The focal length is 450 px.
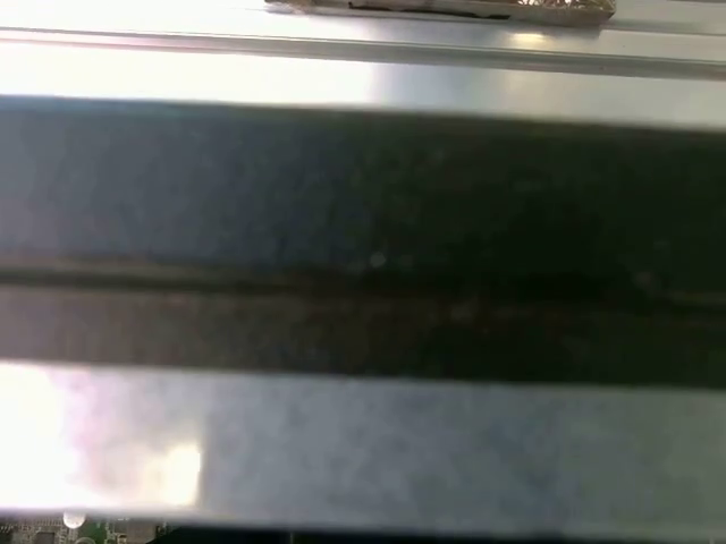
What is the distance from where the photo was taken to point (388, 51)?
8.20 inches

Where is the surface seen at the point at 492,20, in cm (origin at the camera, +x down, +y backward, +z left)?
(-12.1, -21.0, -6.2)

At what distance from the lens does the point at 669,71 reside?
209mm

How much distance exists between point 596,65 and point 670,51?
35 millimetres

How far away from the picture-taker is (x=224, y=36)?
0.206m

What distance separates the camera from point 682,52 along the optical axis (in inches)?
8.24

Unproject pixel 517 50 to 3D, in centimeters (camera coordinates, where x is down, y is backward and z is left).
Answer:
(-10.6, -20.8, -7.3)

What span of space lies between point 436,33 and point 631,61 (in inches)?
3.63

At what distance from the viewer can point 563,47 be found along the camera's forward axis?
20.9 centimetres

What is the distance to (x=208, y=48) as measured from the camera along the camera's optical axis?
0.208 meters

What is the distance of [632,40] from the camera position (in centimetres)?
21.0

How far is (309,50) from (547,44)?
11.2 cm

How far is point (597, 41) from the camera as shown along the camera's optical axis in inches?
8.23

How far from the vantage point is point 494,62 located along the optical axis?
0.699 ft

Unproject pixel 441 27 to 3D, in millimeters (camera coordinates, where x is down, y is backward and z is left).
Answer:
(-117, -209, -38)

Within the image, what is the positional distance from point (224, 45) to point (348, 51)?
0.058 metres
